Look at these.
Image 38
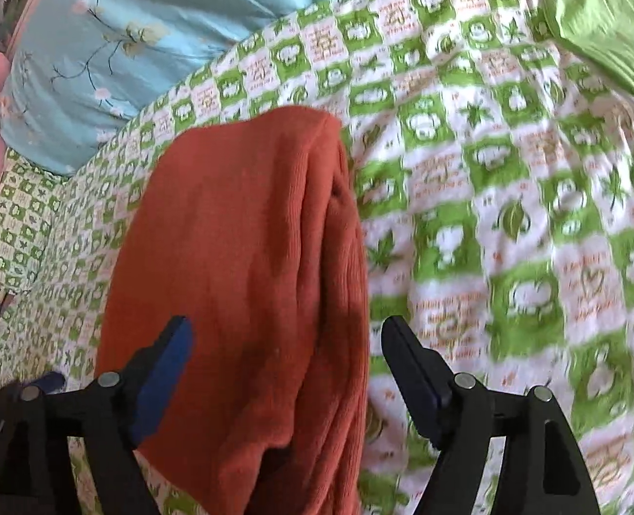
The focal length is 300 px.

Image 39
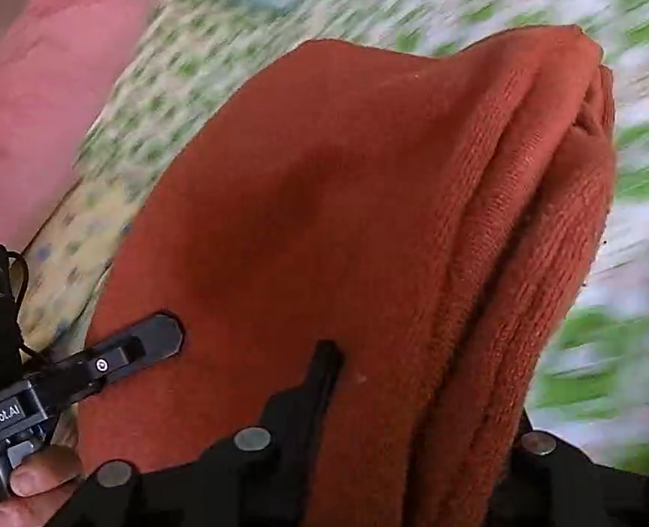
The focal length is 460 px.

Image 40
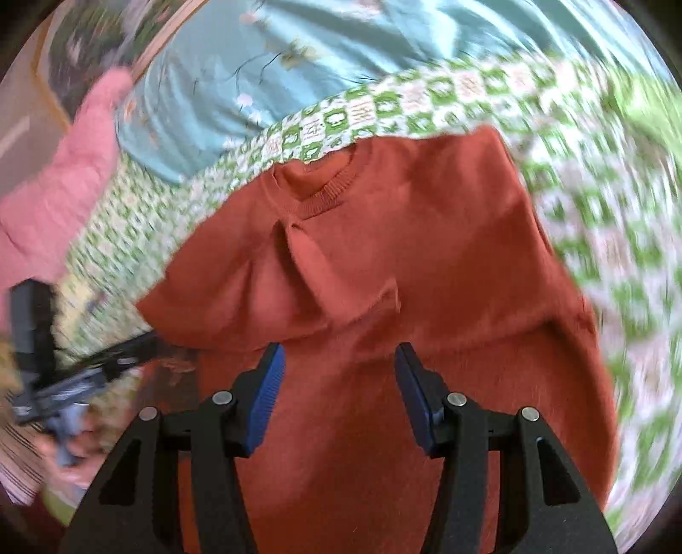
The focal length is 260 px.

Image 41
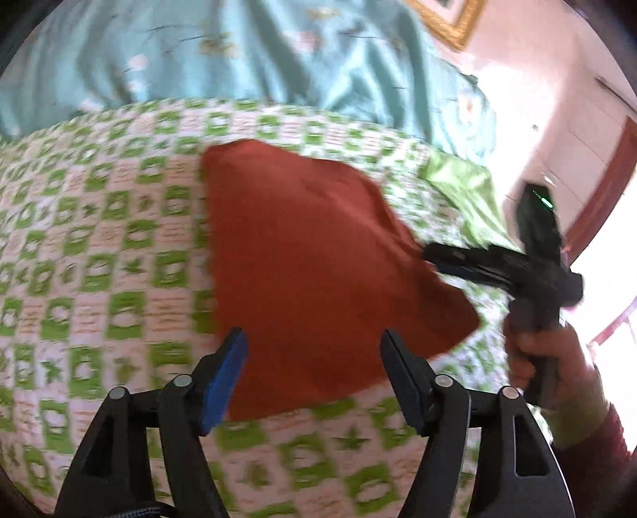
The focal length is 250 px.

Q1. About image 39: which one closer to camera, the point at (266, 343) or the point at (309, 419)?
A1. point at (309, 419)

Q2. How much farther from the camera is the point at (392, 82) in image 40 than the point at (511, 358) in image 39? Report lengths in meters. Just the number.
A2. 0.201

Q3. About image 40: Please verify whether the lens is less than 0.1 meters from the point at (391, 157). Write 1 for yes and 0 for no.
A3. 0

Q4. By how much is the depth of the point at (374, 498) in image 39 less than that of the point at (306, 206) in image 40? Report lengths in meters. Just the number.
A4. 0.220

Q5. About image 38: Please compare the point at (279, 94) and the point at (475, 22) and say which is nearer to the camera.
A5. point at (475, 22)

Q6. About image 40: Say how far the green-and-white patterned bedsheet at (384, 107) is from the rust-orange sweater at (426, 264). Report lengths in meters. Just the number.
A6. 0.257

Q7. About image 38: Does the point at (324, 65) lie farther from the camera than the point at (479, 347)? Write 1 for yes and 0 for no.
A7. 1

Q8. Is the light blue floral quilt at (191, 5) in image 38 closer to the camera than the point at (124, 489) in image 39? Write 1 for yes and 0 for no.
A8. 0

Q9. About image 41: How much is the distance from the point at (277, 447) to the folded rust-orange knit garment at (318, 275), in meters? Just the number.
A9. 0.137

